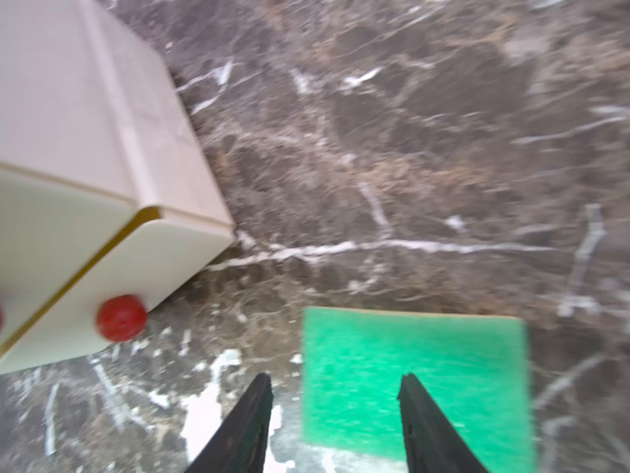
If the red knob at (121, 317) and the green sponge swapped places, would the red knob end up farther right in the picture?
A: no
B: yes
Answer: B
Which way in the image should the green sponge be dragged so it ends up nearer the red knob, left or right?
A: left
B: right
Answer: A
